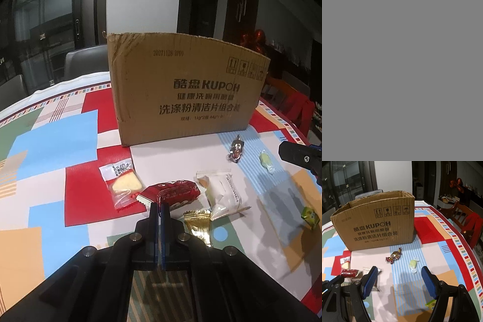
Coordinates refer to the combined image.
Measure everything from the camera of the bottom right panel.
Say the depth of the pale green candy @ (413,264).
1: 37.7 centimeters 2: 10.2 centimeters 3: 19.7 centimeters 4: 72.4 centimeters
3
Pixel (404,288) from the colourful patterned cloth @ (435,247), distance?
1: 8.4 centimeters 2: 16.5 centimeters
2
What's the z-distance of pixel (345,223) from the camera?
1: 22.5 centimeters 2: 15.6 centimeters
2
